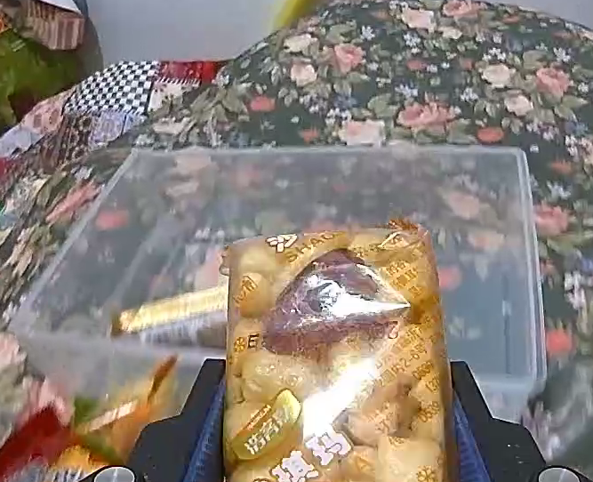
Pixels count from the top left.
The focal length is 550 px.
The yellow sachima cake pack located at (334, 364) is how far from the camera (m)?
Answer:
I'd estimate 0.10 m.
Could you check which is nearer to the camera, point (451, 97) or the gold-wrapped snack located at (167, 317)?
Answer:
The nearer one is the gold-wrapped snack located at (167, 317).
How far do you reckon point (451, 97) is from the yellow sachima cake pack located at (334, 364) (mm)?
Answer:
~563 mm
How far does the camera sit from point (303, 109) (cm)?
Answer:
About 63 cm from the camera.
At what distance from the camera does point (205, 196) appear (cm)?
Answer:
Point (205, 196) sits about 37 cm away.
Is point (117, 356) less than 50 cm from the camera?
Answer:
Yes
